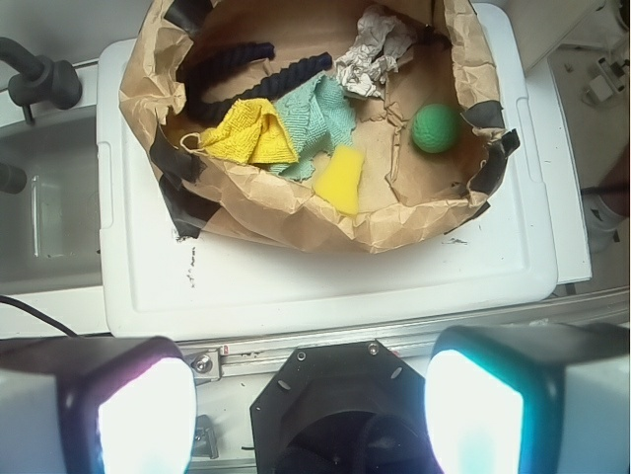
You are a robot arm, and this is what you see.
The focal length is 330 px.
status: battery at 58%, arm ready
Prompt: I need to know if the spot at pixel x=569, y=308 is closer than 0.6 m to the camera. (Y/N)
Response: Y.

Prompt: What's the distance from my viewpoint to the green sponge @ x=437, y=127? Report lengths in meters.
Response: 0.259

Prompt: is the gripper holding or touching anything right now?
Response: no, there's nothing between the fingers.

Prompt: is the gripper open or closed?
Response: it's open, with a wide gap between the two fingers.

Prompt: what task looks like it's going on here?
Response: picking items from a paper bag

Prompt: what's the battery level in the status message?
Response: the battery is at 58%.

